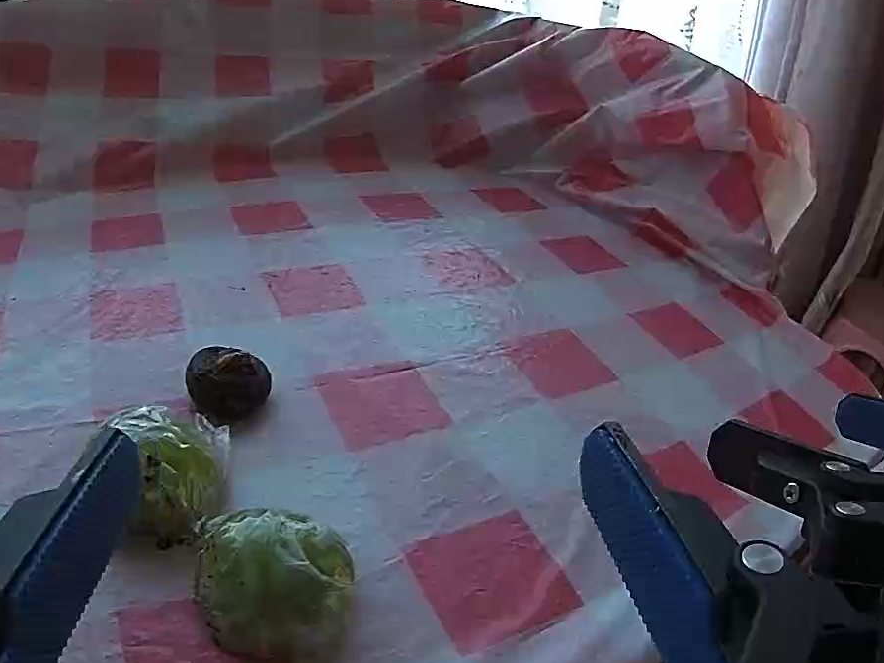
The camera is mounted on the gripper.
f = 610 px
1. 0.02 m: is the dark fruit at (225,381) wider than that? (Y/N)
Y
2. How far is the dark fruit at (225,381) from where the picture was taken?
27.9 cm
